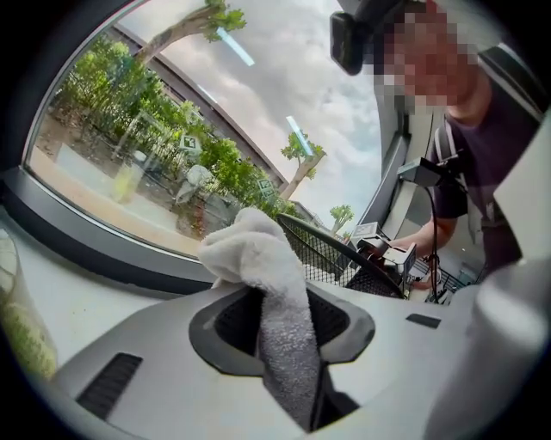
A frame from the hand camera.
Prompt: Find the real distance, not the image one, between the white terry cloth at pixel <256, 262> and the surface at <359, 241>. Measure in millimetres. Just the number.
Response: 268

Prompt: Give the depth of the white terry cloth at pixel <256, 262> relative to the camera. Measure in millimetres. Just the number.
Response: 82

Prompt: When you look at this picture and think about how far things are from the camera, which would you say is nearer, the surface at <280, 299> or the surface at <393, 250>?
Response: surface at <280, 299>

